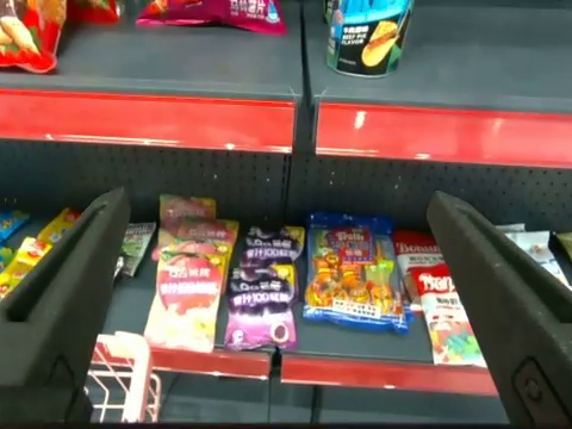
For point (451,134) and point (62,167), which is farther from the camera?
point (62,167)
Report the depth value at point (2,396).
around 5.8 cm
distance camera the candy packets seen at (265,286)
around 65.2 cm
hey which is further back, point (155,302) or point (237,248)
point (237,248)
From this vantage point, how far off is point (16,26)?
around 30.8 cm
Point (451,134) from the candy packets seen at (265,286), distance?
around 42.5 cm
